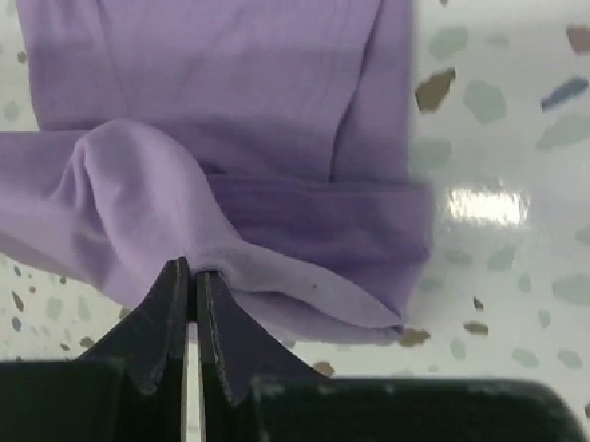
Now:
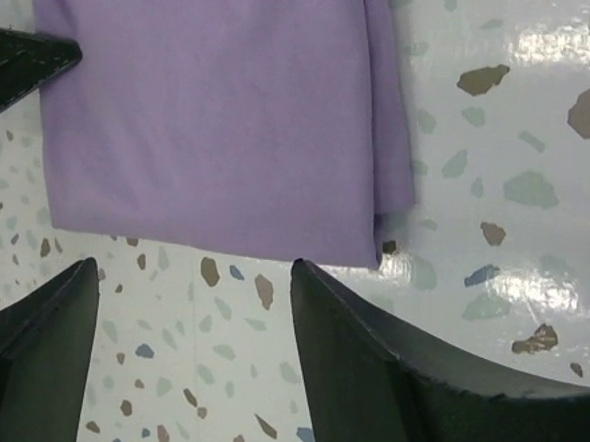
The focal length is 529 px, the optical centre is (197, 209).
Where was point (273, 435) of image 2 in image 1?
hidden
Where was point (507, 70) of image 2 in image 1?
out of view
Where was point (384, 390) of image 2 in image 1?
on the gripper
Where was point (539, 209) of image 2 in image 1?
out of view
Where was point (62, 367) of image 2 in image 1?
on the gripper
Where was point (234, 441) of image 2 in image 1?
hidden
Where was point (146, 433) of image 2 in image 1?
hidden
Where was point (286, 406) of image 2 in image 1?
hidden
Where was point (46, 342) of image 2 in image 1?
on the gripper
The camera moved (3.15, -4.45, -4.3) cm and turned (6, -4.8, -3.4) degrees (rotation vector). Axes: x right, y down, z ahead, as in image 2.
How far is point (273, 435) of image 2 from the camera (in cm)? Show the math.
Match in image 1: hidden, so can't triangulate
Depth by eye ~ 32.4 cm
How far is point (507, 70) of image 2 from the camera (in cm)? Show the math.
Match in image 1: out of view, so can't triangulate
Depth by eye ~ 21.1 cm
